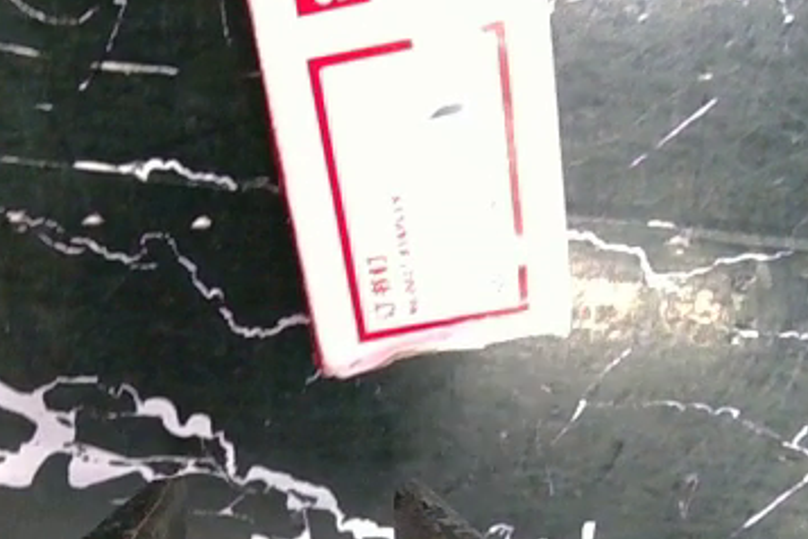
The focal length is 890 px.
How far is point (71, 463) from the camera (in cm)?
15.9
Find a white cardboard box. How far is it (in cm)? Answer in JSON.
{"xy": [415, 98], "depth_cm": 12.0}
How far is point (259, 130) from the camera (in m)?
0.13
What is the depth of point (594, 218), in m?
0.14
